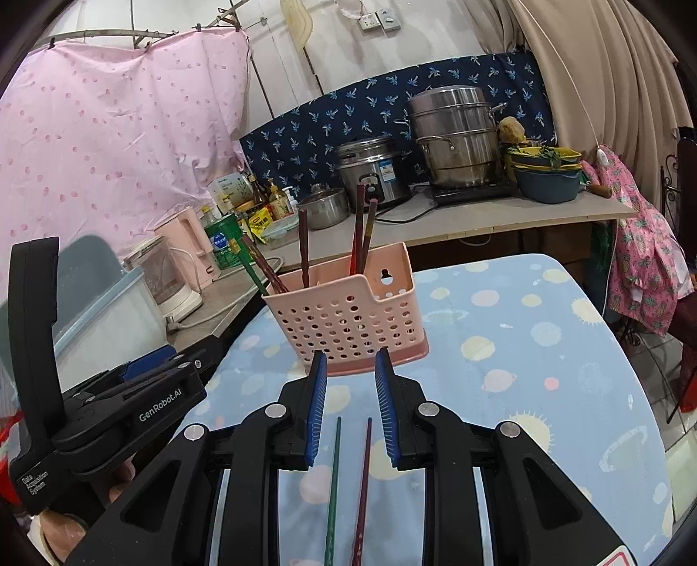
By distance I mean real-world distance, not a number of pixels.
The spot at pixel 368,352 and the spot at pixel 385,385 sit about 26.2 cm from each other.
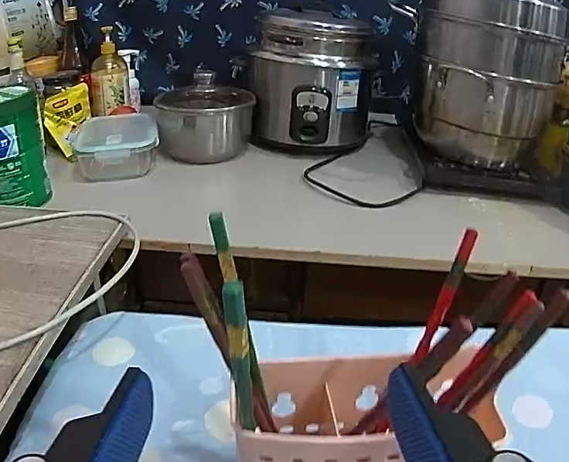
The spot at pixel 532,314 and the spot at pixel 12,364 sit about 41.0 cm from each other.
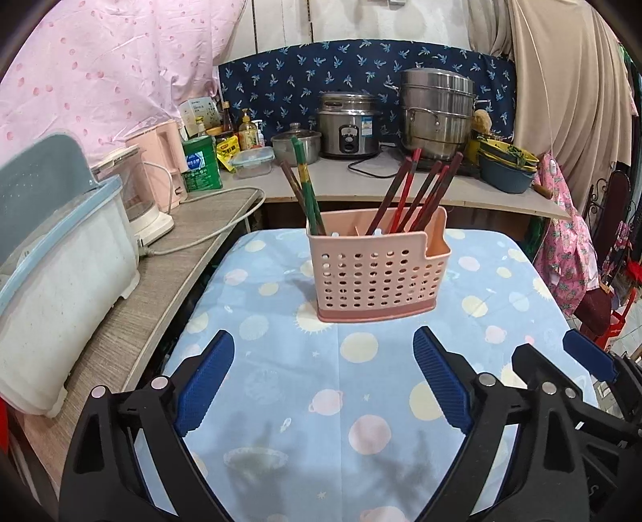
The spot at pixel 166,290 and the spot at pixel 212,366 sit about 32.6 cm from each other.
